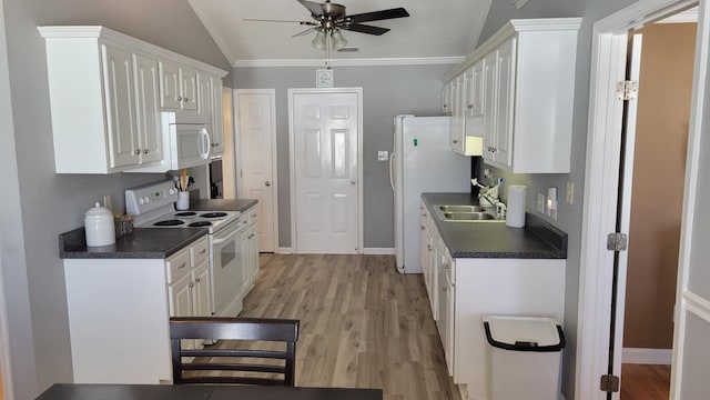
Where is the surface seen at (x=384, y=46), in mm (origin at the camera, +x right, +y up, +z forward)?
(346, 1810, 5867)

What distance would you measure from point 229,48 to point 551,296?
15.3 feet

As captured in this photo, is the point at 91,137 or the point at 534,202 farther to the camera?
the point at 534,202

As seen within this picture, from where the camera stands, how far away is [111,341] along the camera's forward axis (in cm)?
304

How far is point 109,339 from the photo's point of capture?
9.99 ft

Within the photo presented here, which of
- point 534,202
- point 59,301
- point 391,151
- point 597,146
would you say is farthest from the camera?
point 391,151

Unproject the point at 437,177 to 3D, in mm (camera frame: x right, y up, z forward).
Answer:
(906, 249, 5461)

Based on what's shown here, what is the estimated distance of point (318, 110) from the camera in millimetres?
6422

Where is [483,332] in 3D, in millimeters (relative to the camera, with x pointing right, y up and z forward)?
(756, -782, 2938)

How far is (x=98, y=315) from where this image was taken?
3.02 meters

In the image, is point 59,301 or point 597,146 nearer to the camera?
point 597,146

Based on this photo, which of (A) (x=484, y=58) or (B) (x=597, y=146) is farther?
(A) (x=484, y=58)

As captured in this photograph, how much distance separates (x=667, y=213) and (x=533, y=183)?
860 millimetres

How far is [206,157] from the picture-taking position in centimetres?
421

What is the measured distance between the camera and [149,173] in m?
4.05

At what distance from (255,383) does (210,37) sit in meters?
4.51

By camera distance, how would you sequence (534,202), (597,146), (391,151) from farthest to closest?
(391,151)
(534,202)
(597,146)

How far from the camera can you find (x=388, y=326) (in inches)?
167

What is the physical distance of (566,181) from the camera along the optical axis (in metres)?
2.83

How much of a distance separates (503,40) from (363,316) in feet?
8.56

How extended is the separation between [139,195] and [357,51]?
3302 mm

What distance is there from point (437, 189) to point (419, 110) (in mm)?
1308

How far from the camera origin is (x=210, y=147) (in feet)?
14.2
